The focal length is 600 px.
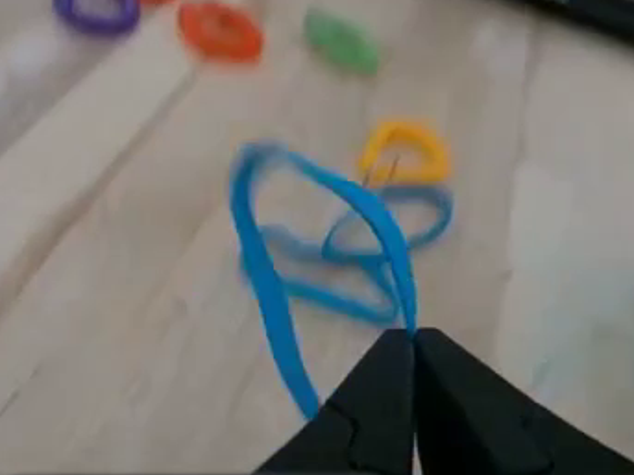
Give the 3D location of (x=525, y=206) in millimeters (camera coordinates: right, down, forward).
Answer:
(117, -18, 329)

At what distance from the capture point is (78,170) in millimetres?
278

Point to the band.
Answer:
[400, 318]

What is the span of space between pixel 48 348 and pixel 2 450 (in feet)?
0.13

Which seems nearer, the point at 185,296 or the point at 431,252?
the point at 185,296

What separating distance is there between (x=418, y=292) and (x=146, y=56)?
0.20 meters

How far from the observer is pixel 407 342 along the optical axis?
3.85 inches

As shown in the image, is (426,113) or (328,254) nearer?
(328,254)

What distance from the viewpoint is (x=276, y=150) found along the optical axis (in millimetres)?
315

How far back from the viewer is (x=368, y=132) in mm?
341

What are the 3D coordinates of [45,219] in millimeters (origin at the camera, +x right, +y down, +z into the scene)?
(-114, -8, 258)

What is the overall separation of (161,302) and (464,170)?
0.607 ft

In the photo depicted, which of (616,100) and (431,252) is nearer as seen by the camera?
(431,252)

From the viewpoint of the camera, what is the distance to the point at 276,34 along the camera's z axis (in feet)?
1.27

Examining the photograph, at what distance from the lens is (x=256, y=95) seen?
13.45 inches

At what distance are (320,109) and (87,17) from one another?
14.1 cm

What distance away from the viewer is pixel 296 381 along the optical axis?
0.23 meters

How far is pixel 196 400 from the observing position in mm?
220
